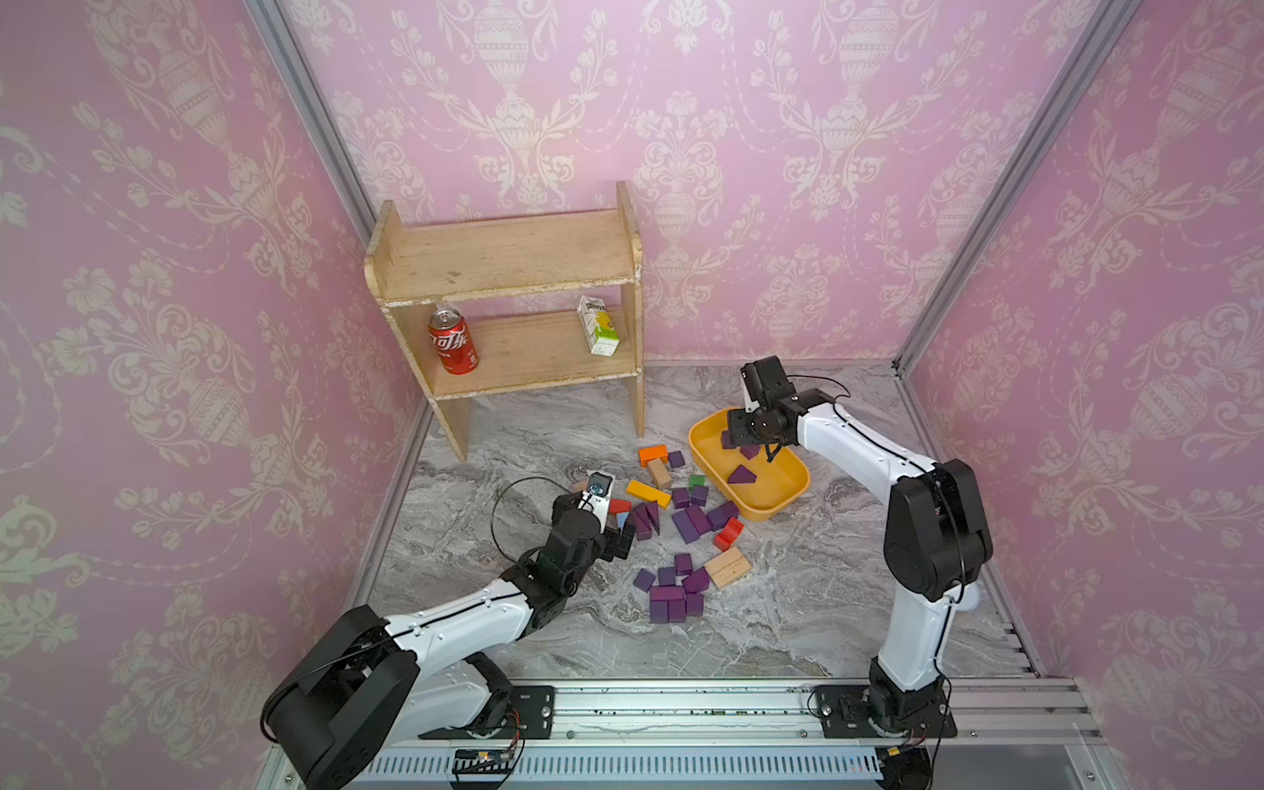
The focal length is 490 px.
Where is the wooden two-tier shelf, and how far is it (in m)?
(517, 352), 0.959 m
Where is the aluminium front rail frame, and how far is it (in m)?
(607, 737), 0.741 m
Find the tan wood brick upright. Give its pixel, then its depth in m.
(662, 478), 0.993 m
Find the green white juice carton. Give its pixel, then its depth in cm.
(598, 324), 92.4 cm
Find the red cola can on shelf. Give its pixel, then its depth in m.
(449, 334), 0.839 m
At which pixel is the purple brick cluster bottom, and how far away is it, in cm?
(676, 597), 85.6 cm
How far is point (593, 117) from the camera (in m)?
0.823
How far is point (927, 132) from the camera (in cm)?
83.7
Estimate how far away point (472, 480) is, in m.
1.020
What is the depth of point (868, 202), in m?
0.938
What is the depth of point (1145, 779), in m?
0.677
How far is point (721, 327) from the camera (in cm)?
118.0
